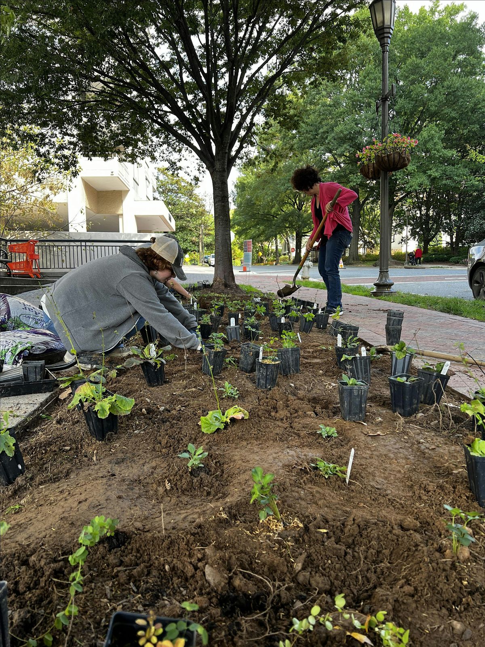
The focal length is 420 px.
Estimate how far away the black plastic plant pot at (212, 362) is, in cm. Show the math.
Endpoints: (213, 345), (206, 374)
True size ~ 25.3 cm
Size in the image = sqrt((213 - 206)**2 + (374 - 345)**2) = 30 px
Distance = focal length * true size / size in the image = 420 * 25.3 / 30 = 354.2 cm
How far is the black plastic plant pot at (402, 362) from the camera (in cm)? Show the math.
Endpoints: (393, 352), (393, 375)
True size ~ 18.1 cm
Size in the image = 375 - 352 = 23 px
Distance = focal length * true size / size in the image = 420 * 18.1 / 23 = 330.5 cm
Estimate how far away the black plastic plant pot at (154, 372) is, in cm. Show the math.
Endpoints: (152, 362), (152, 387)
True size ~ 19.4 cm
Size in the image = 387 - 362 = 25 px
Distance = focal length * true size / size in the image = 420 * 19.4 / 25 = 325.9 cm
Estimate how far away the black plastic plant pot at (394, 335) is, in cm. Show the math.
Endpoints: (393, 325), (393, 345)
True size ~ 20.4 cm
Size in the image = 345 - 325 = 20 px
Distance = focal length * true size / size in the image = 420 * 20.4 / 20 = 428.4 cm
